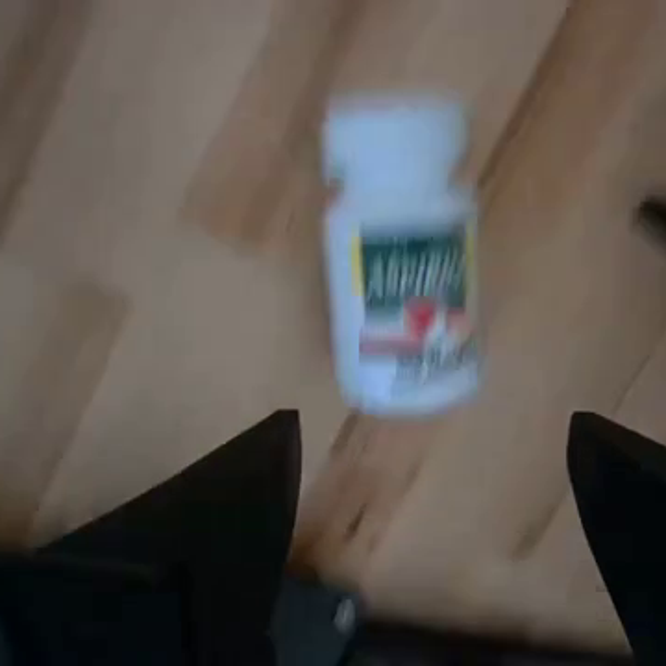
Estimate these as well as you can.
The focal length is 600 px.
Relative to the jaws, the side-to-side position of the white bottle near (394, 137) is 0.010 m left.
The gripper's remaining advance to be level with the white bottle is 0.102 m.
